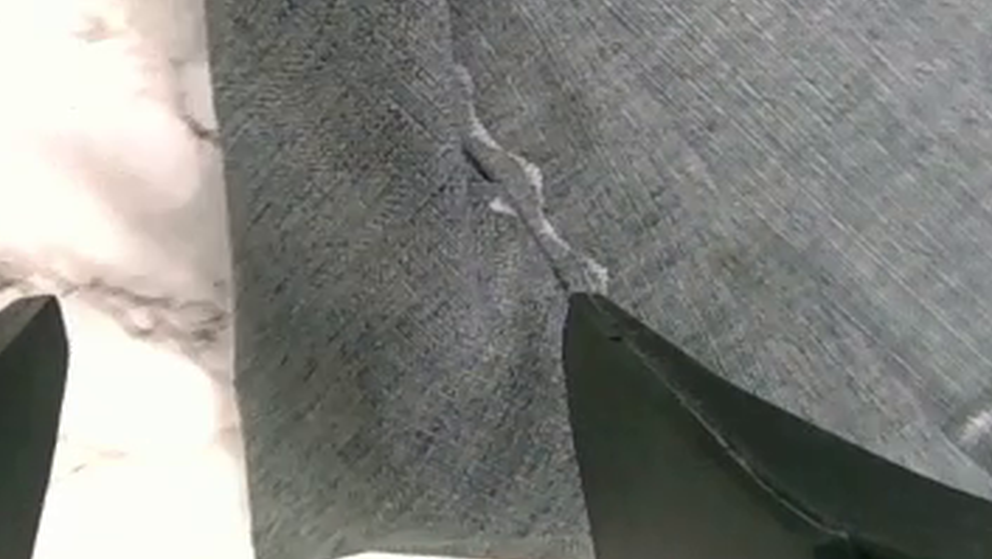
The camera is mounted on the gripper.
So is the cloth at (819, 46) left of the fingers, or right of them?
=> Right
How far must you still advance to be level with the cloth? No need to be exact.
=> About 64 millimeters
